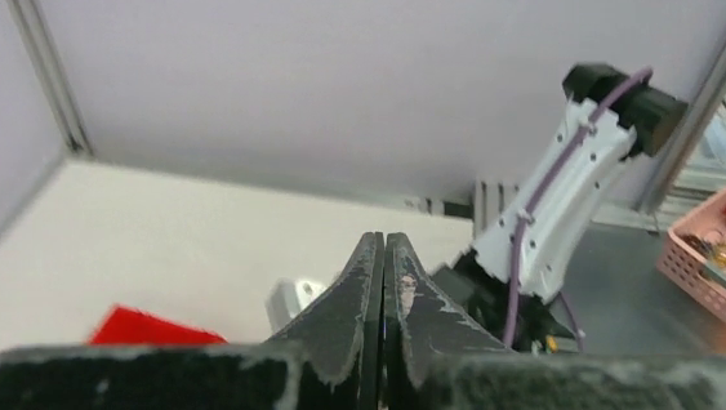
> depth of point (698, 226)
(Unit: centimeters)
86.3cm from the camera.
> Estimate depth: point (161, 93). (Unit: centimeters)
The depth is 94.2cm.
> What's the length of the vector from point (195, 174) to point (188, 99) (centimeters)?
That's roughly 16.1cm.
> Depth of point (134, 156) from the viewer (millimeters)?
Depth: 1058mm.
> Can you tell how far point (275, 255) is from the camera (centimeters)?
Approximately 85.7cm.
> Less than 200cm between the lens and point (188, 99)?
Yes.
